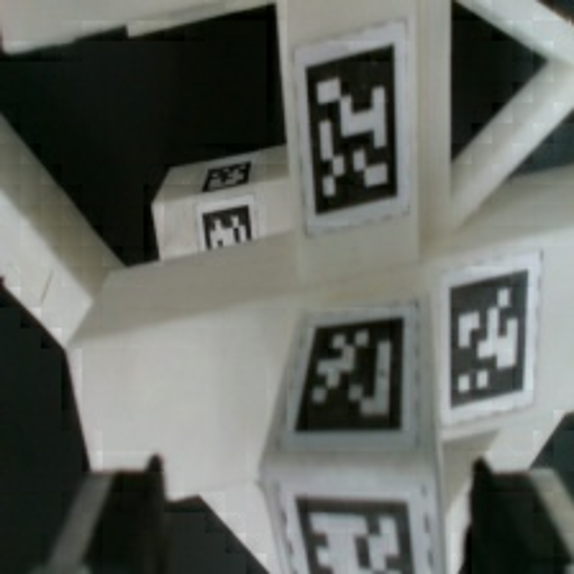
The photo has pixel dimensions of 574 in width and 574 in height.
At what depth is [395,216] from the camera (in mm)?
103

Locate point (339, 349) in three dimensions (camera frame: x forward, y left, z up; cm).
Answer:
(8.9, -1.1, -0.8)

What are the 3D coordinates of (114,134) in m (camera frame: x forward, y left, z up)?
(0.191, 0.083, 0.039)

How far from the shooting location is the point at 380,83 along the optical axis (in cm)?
9.6

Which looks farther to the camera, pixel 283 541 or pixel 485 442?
pixel 485 442

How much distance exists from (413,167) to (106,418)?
0.291 ft

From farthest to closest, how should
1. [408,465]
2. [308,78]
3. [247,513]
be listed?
[247,513]
[308,78]
[408,465]

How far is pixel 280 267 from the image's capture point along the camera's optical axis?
11.3 cm

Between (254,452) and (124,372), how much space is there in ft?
0.120

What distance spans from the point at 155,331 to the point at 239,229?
0.232 ft

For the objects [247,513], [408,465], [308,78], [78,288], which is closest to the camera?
[408,465]

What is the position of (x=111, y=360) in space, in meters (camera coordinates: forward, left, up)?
(0.106, 0.047, -0.011)

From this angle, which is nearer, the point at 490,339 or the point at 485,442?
the point at 490,339

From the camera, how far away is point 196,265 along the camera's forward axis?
0.399 ft

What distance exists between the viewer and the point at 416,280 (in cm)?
10.6

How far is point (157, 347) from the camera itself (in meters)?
0.106

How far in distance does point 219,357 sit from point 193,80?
0.346 feet

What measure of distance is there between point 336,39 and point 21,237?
0.149 metres

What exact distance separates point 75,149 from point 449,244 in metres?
0.170

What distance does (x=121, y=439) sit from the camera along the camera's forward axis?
11.1 centimetres

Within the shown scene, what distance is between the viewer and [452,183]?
0.112m

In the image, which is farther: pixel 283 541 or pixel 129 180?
pixel 129 180

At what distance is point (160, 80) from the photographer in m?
0.187
